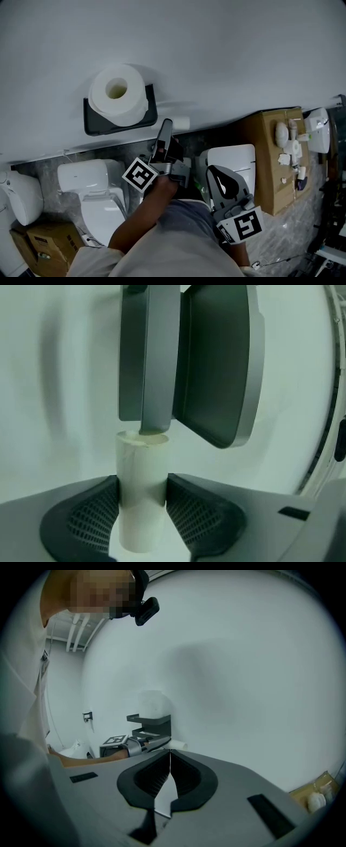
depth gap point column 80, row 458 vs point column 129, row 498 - 2.2 inches.
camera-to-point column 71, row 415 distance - 4.7 inches.
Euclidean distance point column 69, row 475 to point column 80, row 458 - 1.3 inches.
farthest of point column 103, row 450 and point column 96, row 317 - Point column 103, row 450.
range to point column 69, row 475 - 5.6 inches.
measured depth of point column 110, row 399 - 5.3 inches.
